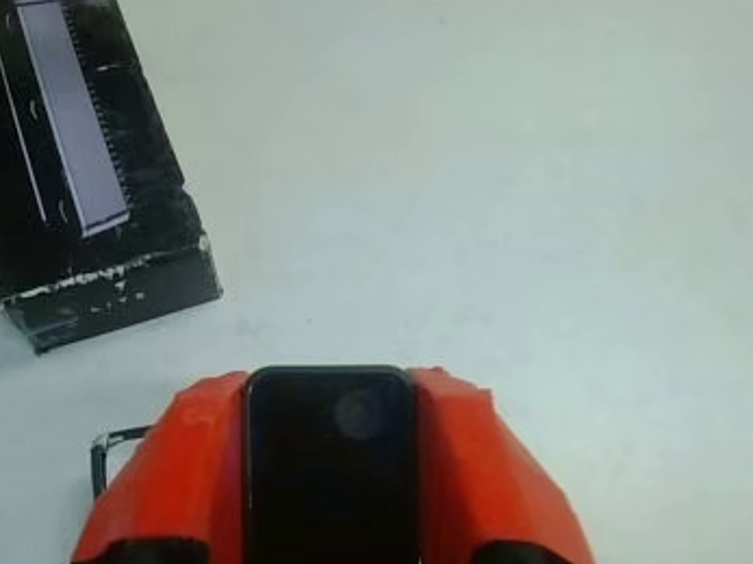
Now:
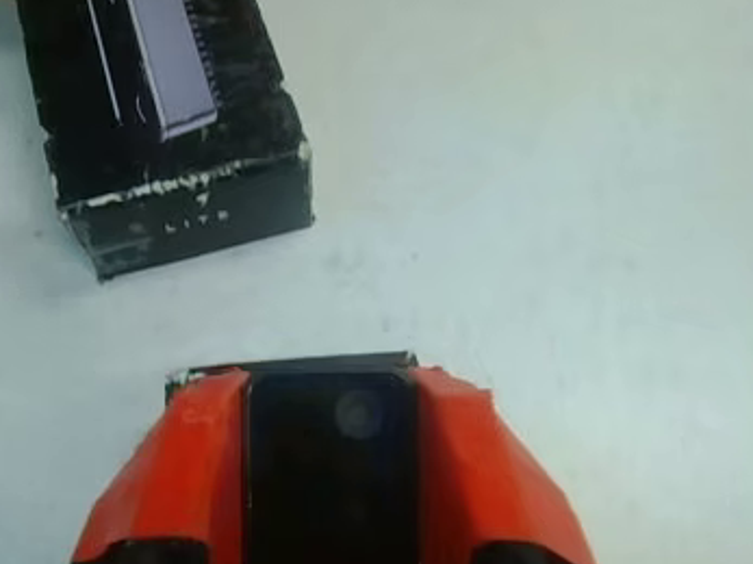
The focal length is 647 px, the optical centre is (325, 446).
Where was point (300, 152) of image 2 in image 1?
[200, 245]
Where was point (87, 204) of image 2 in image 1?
[21, 296]
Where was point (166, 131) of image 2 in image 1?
[85, 230]
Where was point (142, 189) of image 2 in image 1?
[67, 281]
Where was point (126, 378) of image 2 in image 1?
[61, 437]
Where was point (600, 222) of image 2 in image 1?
[462, 284]
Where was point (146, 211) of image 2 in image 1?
[72, 297]
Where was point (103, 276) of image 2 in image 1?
[38, 350]
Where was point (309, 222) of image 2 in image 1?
[217, 295]
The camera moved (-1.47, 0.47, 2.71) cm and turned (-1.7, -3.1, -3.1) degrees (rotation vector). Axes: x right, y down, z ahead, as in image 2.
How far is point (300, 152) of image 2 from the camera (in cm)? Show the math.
In image 1: (200, 245)
Lens distortion: small
With the camera's turn undone = (200, 245) rotated by (1.7, 3.1, 3.1) degrees = (246, 220)
Parallax in y = 220 - 152 = 68 px
Pixels from centre = 220 - 446 = -226 px
Depth = (focal length × move down - pixels from centre × move ahead) / parallax = (647 × 0.47 - (-226) × 2.71) / 68 = (304.09 - (-612.46)) / 68 = 916.55 / 68 = 13.5 cm
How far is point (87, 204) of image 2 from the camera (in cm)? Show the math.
In image 1: (21, 296)
Lens distortion: small
With the camera's turn undone = (21, 296) rotated by (1.7, 3.1, 3.1) degrees = (69, 264)
Parallax in y = 264 - 204 = 60 px
Pixels from centre = 264 - 446 = -182 px
Depth = (focal length × move down - pixels from centre × move ahead) / parallax = (647 × 0.47 - (-182) × 2.71) / 60 = (304.09 - (-493.22)) / 60 = 797.31 / 60 = 13.3 cm
